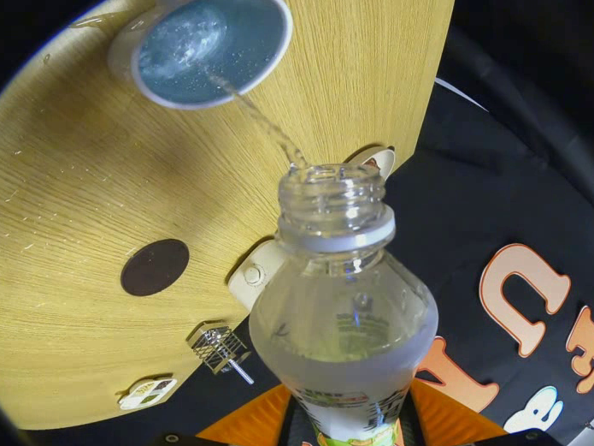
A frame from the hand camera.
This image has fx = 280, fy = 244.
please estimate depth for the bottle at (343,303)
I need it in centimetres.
About 7.4cm from the camera.
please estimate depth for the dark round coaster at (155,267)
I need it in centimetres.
About 35.3cm from the camera.
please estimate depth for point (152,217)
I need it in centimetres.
About 29.0cm from the camera.
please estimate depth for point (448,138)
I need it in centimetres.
About 83.7cm from the camera.
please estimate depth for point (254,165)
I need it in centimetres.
About 37.4cm from the camera.
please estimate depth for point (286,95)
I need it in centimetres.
About 31.6cm from the camera.
